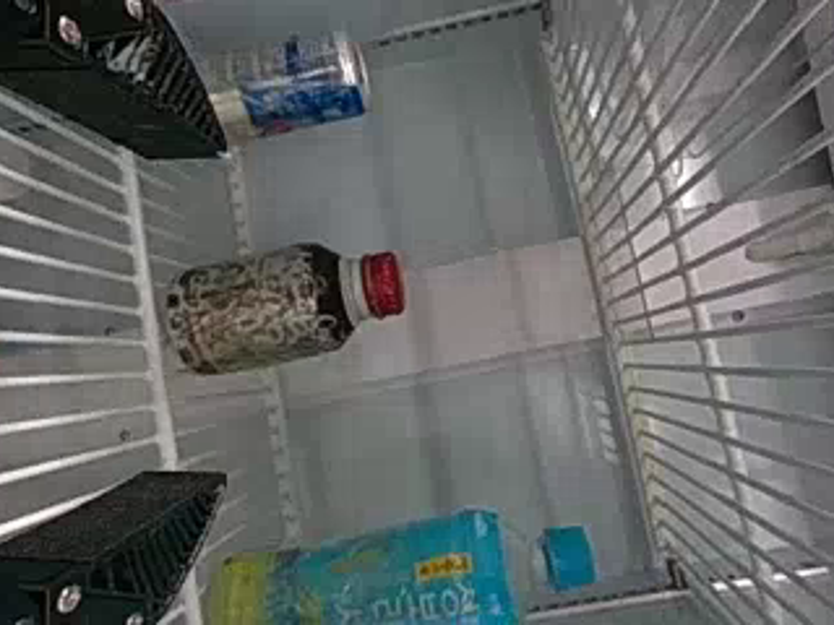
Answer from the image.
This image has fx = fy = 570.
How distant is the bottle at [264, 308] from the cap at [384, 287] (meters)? 0.065 meters
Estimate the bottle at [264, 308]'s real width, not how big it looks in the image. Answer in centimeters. 5.9 centimeters
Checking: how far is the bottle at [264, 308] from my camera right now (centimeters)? 30.4 centimeters
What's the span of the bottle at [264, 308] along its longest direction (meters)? 0.129 meters
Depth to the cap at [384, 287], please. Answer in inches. 12.4 inches
